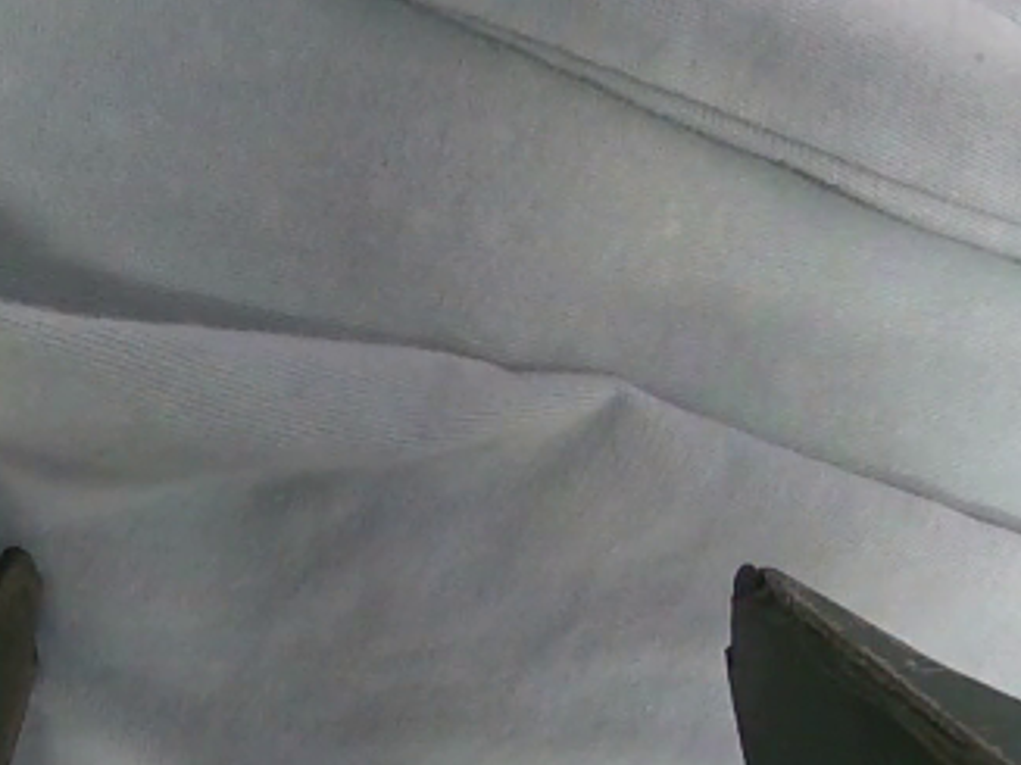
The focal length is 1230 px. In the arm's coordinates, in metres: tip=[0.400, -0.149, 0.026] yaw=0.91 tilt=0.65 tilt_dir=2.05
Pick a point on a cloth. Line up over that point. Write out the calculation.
Cloth: at (398, 176)
Where the gripper would land: (345, 543)
Error right in the image ≈ 0.007 m
Error up in the image ≈ 0.048 m
Image right, in the arm's axes = (cos(yaw), sin(yaw)) = (cos(0.91), sin(0.91)) = (0.614, 0.790)
Image up, in the arm's axes = (-sin(yaw), cos(yaw)) = (-0.790, 0.614)
Move = error right * image right + error up * image up = 0.007 * (0.614, 0.790) + 0.048 * (-0.790, 0.614) = (-0.034, 0.035) m
New position = tip + move = (0.400, -0.149) + (-0.034, 0.035) = (0.366, -0.114) m
Length of the move = sqrt((-0.034)^2 + 0.035^2) = 0.049 m
Lined up to begin with (within 0.02 m)? 0.049 >= 0.02, so no
